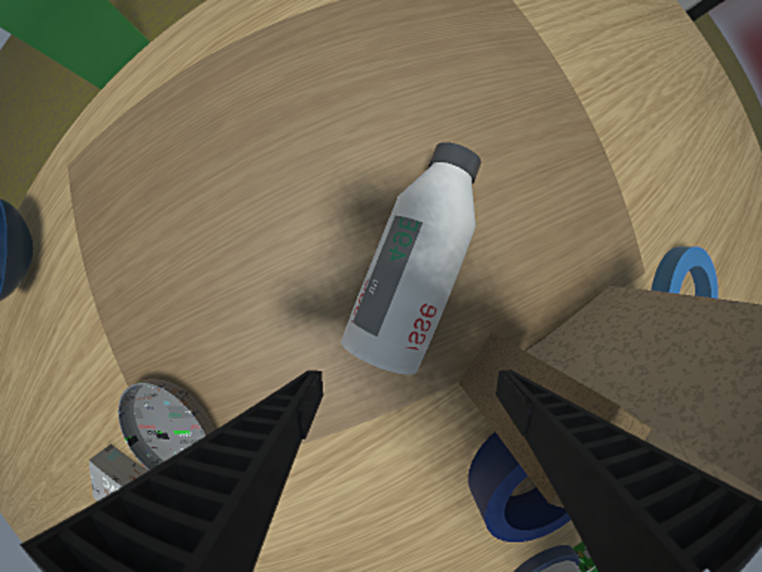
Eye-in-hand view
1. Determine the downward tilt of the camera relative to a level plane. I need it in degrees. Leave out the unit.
86
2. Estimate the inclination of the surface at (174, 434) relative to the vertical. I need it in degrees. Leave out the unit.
90
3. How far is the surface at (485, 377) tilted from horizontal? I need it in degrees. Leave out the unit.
90
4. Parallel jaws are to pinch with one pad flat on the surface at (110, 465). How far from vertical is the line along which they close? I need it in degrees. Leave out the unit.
89
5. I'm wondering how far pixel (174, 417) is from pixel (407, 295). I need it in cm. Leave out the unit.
22
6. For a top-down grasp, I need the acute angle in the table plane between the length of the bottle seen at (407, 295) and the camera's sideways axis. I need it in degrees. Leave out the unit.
68
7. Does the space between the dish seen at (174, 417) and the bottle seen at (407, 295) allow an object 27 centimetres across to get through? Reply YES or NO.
NO.
